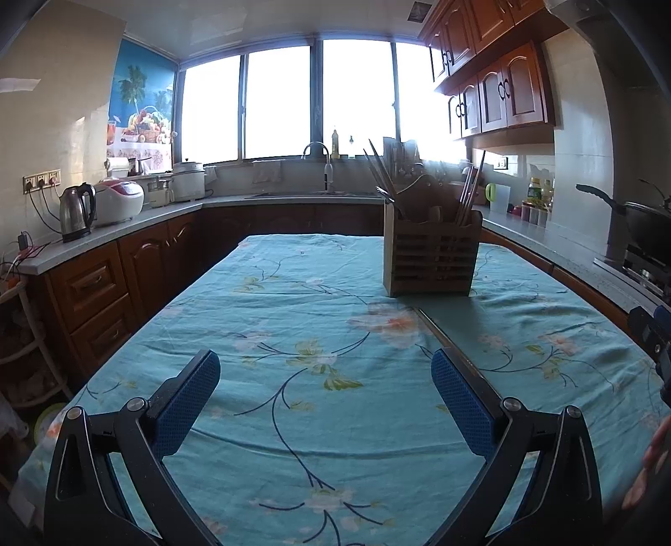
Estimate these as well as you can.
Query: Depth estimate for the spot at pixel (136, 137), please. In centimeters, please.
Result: 139.4 cm.
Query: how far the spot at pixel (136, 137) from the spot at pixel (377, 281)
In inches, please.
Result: 82.7 in.
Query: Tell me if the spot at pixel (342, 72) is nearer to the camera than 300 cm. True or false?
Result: True.
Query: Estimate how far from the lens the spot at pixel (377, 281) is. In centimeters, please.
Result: 43.4 cm.
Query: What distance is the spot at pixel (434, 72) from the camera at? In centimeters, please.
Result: 140.0 cm.
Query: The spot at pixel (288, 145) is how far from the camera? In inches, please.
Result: 76.9 in.
